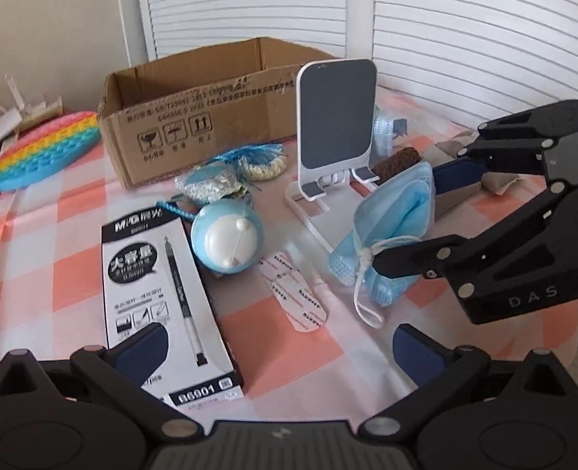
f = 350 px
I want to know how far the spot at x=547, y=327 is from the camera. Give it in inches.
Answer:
7 in
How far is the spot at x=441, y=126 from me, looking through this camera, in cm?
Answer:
38 cm
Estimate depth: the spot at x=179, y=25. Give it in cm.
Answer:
80 cm
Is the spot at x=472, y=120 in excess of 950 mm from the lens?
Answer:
no
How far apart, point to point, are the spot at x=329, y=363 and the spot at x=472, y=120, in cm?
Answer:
47 cm
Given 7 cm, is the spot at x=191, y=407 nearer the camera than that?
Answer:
no
